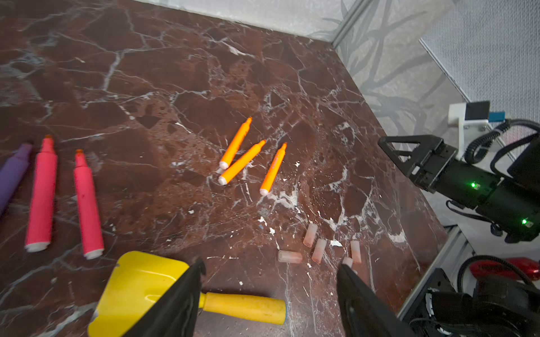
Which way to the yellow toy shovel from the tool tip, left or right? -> Left.
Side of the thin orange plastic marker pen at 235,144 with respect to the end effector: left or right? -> Left.
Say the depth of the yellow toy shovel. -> 8.0 in.
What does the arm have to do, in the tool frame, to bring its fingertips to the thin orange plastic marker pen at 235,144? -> Left by 2.2 in / down by 1.0 in / forward by 9.8 in.
